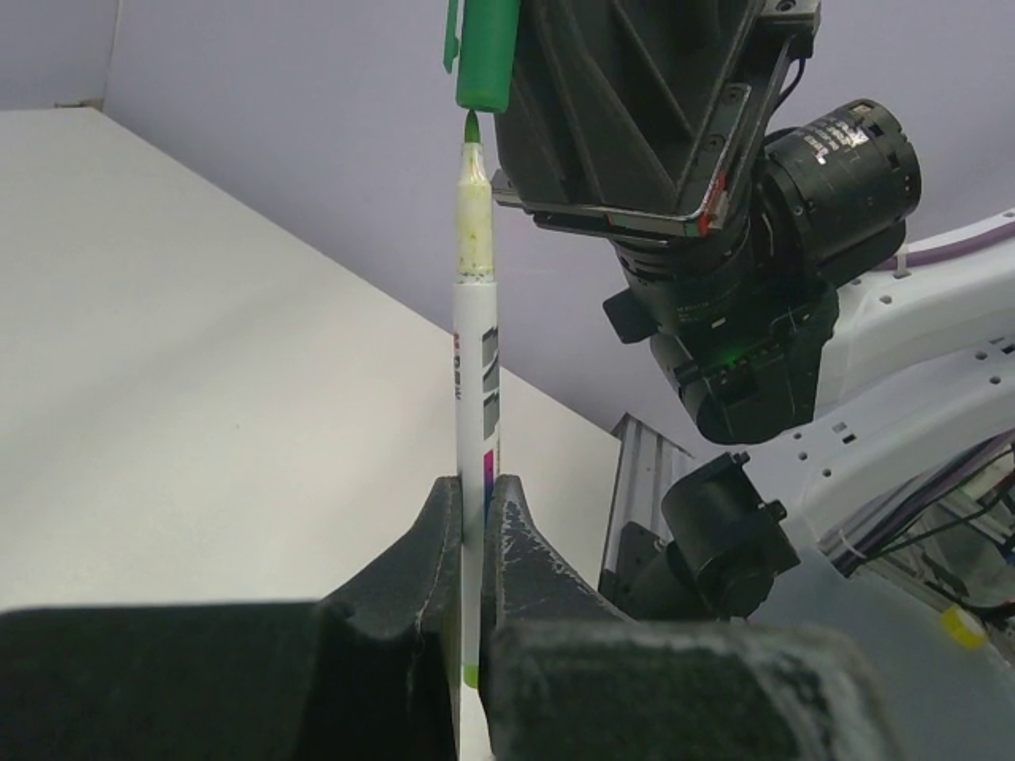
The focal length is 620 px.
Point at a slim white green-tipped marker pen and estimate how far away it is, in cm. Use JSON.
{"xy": [478, 357], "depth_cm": 13.3}
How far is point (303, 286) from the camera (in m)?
0.628
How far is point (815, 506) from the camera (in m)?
0.391
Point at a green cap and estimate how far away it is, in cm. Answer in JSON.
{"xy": [484, 62], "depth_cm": 12.3}
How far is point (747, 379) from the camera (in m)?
0.291
